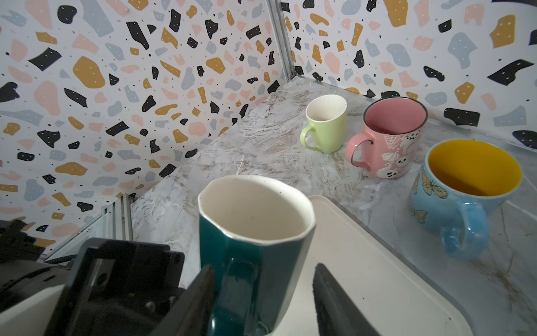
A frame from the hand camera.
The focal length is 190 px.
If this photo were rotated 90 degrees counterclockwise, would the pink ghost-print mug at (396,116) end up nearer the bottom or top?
top

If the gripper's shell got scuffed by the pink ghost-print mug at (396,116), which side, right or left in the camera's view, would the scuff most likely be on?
right

